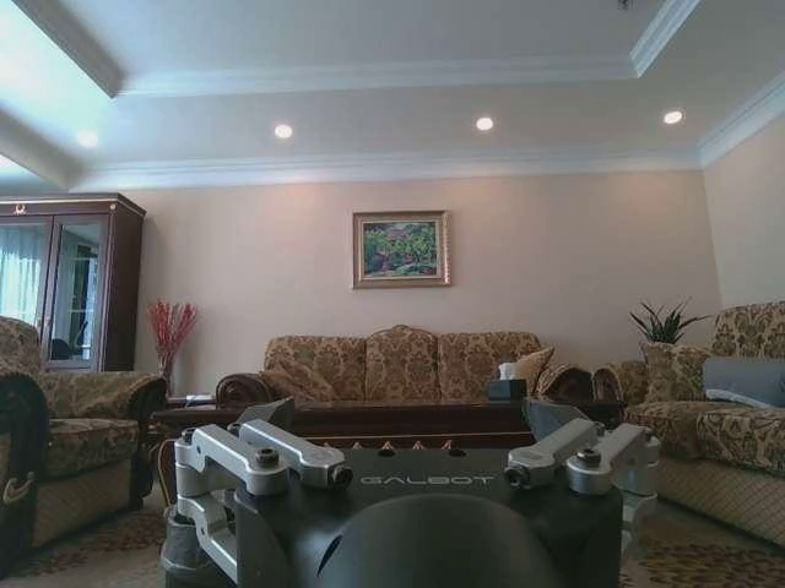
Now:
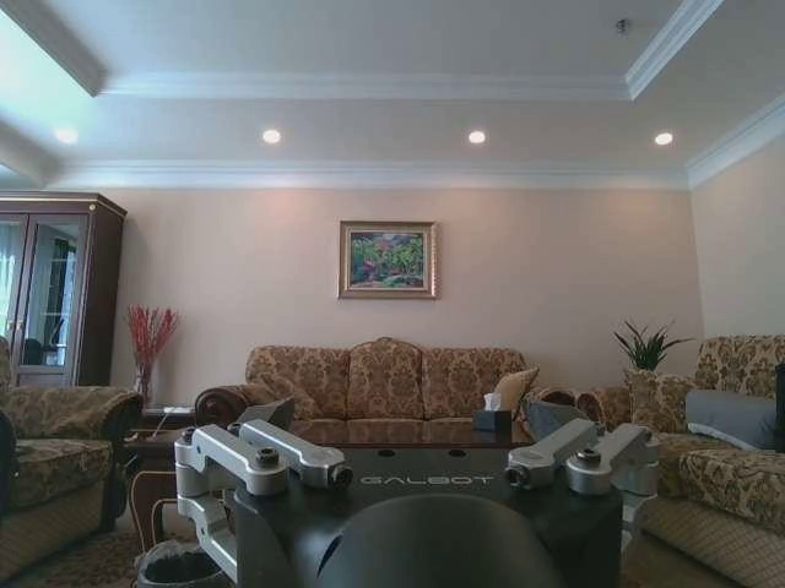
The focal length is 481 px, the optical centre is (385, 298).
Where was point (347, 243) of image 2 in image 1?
[360, 234]
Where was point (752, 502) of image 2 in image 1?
[769, 451]
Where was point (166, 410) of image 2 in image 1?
[188, 398]
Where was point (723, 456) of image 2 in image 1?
[740, 411]
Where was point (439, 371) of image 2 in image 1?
[455, 356]
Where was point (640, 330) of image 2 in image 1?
[657, 309]
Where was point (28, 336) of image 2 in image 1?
[55, 336]
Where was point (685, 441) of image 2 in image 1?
[701, 405]
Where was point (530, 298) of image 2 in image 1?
[544, 282]
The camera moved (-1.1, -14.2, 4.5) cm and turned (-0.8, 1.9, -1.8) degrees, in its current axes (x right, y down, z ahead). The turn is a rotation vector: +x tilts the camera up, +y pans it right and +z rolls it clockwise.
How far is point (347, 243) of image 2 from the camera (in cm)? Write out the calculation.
In image 1: (360, 234)
Lens distortion: small
Corrected for the turn = (360, 234) rotated by (0.8, -1.9, 1.8) degrees = (346, 226)
Disparity in y = 226 - 243 = -17 px
Pixels from centre = 226 - 298 = -72 px
Depth = (focal length * move down - pixels from centre * move ahead) / disparity = (481 * (-14.2) - (-72) * 4.5) / (-17) = (-6830.2 - (-324)) / (-17) = -6506.2 / (-17) = 382.7 cm
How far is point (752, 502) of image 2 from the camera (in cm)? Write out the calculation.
In image 1: (769, 451)
Lens distortion: small
Corrected for the turn = (769, 451) rotated by (0.8, -1.9, 1.8) degrees = (737, 451)
Disparity in y = 451 - 502 = -51 px
Pixels from centre = 451 - 298 = 153 px
Depth = (focal length * move down - pixels from centre * move ahead) / disparity = (481 * (-14.2) - 153 * 4.5) / (-51) = (-6830.2 - 688.5) / (-51) = -7518.7 / (-51) = 147.4 cm
